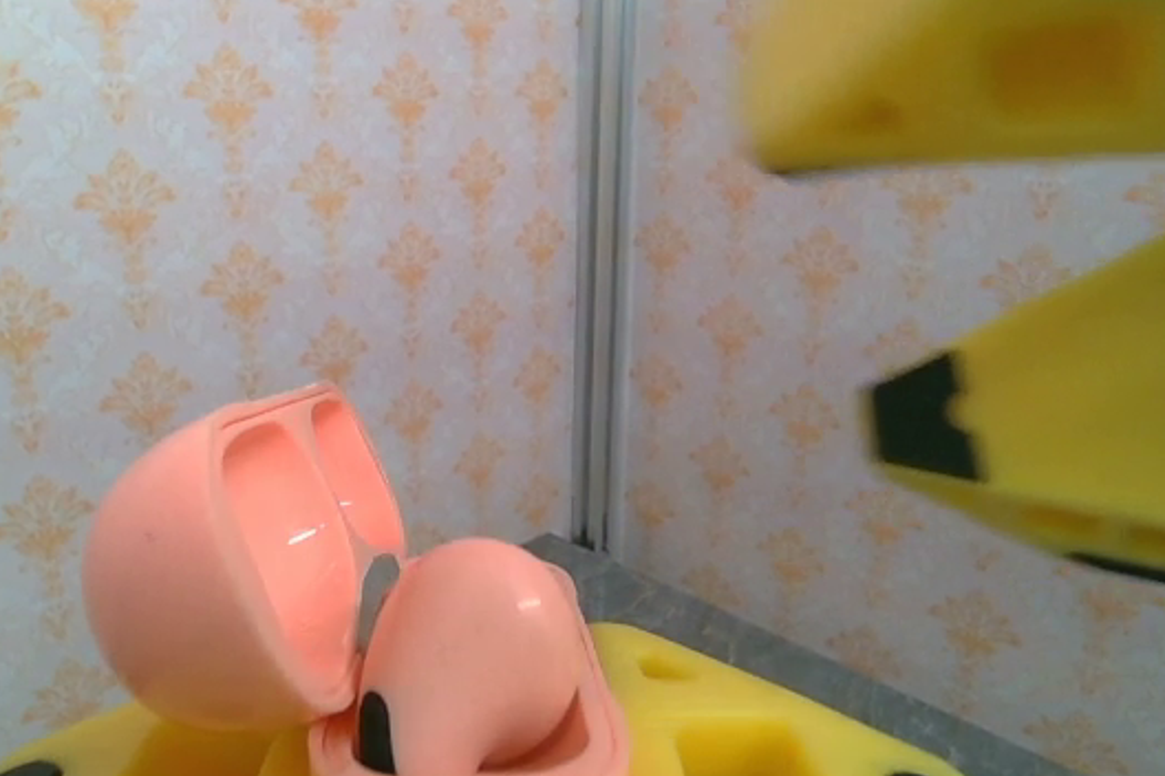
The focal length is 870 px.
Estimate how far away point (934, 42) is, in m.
0.065
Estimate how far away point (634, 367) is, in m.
0.805
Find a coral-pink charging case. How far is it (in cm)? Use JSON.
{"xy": [232, 543], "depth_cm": 5.5}
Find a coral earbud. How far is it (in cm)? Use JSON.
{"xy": [473, 669], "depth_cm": 5.8}
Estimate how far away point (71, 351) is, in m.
0.513
